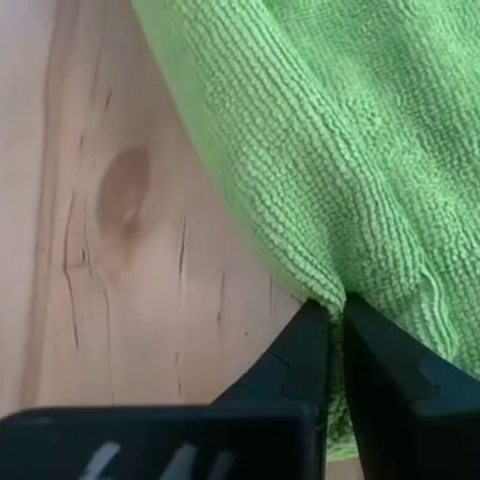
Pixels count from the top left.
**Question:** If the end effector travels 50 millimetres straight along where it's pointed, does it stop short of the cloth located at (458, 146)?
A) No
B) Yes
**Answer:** A

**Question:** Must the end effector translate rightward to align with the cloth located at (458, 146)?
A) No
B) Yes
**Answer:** B

